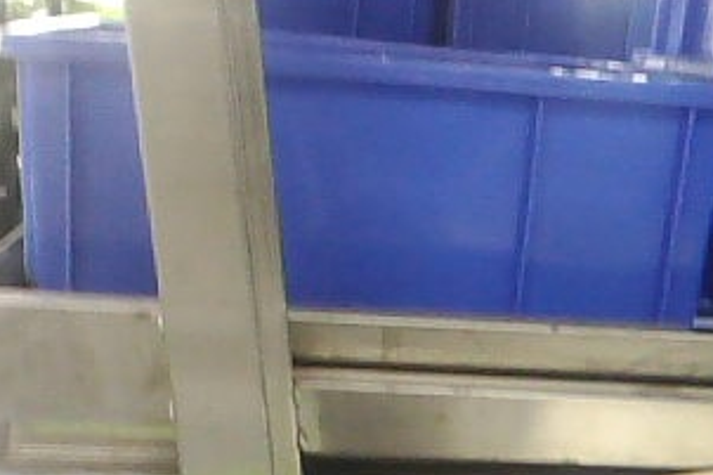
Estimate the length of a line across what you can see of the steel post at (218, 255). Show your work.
Actual span ≈ 6.3 cm
Endpoints: (156, 263), (280, 249)
Span in the image = √((280 − 156)² + (263 − 249)²) = 125 px
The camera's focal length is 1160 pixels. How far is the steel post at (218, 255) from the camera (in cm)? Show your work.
Distance = focal length × actual span / span in the image = 1160 × 6.3 / 125 = 58.5 cm
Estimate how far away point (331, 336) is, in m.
0.674
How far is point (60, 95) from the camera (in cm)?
68.5
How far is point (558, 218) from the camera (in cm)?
76.0
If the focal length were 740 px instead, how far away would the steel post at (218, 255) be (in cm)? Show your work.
Distance = focal length × actual span / span in the image = 740 × 6.3 / 125 = 37.3 cm
